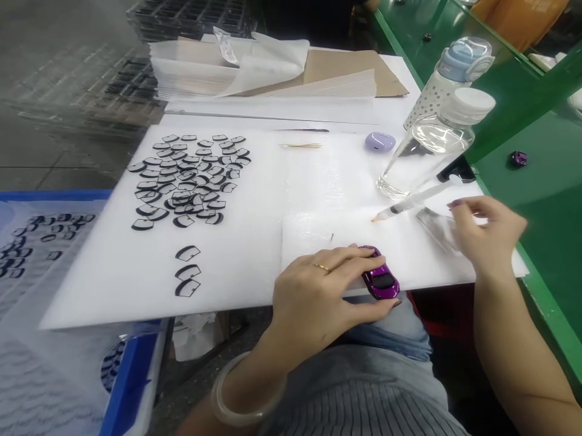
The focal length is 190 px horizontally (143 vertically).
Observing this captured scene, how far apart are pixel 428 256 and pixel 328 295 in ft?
0.636

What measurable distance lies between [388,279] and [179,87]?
1.911ft

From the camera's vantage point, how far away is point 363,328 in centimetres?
32.4

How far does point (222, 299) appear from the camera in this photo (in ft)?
0.806

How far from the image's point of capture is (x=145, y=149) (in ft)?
1.220

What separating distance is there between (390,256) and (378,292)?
96 mm

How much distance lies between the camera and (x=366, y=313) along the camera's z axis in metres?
0.158

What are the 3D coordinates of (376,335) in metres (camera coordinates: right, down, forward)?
(0.150, 0.278, 0.314)

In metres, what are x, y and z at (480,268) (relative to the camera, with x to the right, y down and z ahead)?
(0.208, 0.076, 0.167)

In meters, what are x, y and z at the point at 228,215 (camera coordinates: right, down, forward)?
(-0.079, -0.005, 0.297)

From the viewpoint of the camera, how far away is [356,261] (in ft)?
0.544

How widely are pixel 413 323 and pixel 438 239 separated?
25.0 centimetres

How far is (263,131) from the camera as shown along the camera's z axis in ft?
1.252

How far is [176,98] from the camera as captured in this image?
44.8 cm

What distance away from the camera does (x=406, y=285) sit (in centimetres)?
22.7

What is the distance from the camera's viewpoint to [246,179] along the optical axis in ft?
1.066
